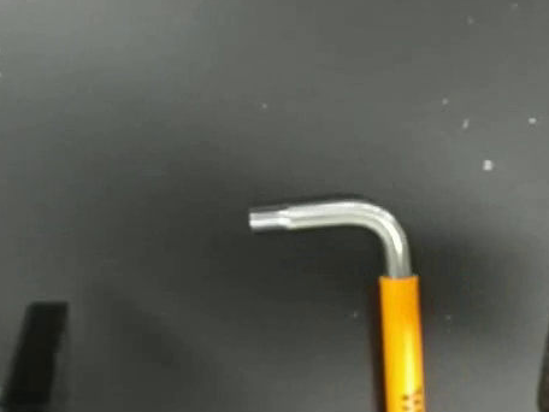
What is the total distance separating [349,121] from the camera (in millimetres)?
197

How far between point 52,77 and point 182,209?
41mm

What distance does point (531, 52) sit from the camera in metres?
0.199

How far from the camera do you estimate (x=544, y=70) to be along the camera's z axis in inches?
7.86

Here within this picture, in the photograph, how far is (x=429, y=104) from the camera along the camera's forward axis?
19.8cm

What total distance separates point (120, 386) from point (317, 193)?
6.3 centimetres

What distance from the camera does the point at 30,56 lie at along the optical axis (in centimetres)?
19.0

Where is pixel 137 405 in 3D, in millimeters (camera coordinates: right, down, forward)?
(-32, 46, 201)

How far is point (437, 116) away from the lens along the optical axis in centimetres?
19.9

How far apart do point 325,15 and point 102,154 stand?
5.7 centimetres

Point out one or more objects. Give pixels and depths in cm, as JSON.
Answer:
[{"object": "stick", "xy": [402, 398], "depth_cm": 20.0}]

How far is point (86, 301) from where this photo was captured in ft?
0.647

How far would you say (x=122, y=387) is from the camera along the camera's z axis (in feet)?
0.656

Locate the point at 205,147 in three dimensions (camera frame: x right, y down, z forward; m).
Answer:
(-0.016, -0.013, 0.195)
